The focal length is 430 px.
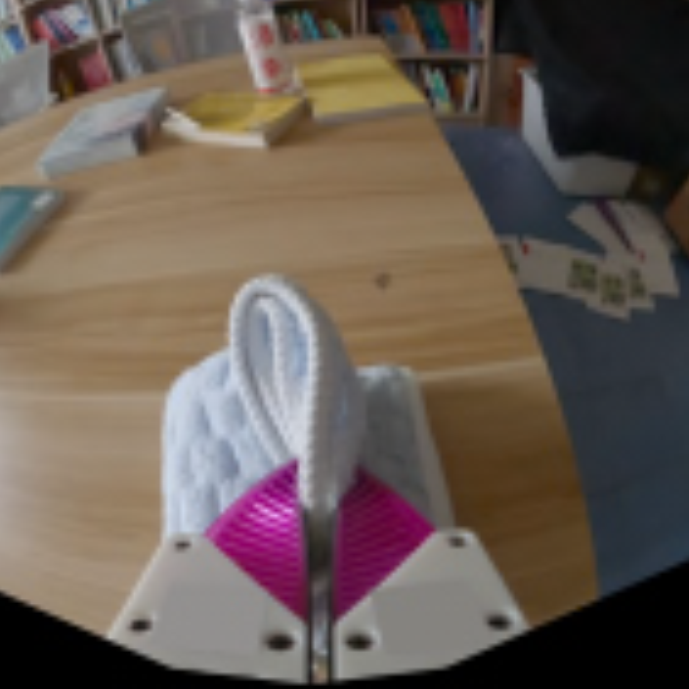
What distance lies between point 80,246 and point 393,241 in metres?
0.390

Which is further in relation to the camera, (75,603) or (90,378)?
(90,378)

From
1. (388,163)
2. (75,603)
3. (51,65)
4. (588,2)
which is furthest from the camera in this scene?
(51,65)

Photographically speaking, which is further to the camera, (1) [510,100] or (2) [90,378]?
(1) [510,100]

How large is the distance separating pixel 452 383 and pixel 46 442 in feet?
1.178

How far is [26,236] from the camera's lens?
0.485 metres

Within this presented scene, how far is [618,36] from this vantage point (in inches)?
43.02

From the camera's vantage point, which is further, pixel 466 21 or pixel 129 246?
pixel 466 21

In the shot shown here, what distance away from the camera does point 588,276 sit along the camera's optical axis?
130.0 cm

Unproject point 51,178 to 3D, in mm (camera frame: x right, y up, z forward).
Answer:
(-518, 284, 584)

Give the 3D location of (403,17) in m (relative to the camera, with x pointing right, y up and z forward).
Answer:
(0.301, 1.440, 1.485)

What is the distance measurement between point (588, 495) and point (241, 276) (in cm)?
99.9

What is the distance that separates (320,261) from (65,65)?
213.3 cm

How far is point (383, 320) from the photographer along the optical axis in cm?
37.4

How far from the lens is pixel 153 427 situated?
1.060 ft

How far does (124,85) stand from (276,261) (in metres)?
0.849

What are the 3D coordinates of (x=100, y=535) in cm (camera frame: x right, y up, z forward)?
(-18.4, -15.5, 26.8)

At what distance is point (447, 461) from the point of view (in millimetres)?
298

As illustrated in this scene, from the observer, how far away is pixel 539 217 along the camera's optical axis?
147.8 centimetres

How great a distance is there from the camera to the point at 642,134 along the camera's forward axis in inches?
47.32

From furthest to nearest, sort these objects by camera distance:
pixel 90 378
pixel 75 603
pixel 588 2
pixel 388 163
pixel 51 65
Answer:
pixel 51 65, pixel 588 2, pixel 388 163, pixel 90 378, pixel 75 603

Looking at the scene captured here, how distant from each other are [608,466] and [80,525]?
1.149 meters

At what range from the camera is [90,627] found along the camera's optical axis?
0.221 metres
